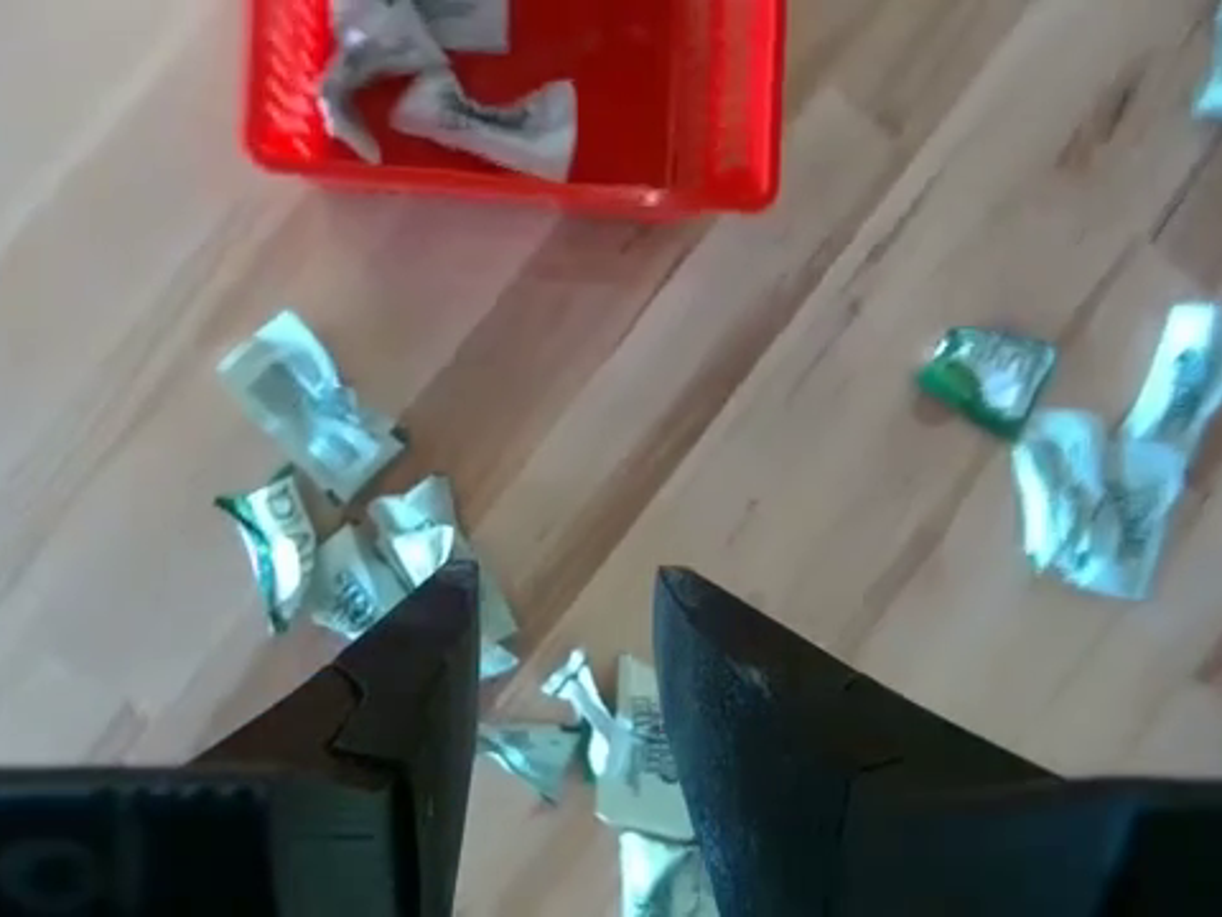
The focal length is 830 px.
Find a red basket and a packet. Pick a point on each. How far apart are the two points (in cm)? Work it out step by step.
Red basket: at (675, 62), depth ~ 28.7 cm
Packet: at (515, 136), depth ~ 27.5 cm
Difference across the image ~ 6.4 cm
Depth difference = 28.7 - 27.5 = 1.2 cm
Total distance = sqrt(difference across the image**2 + depth difference**2) = sqrt(6.4**2 + 1.2**2) = 6.5 cm
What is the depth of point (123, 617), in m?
0.27
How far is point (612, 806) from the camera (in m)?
0.27
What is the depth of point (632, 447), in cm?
29.4
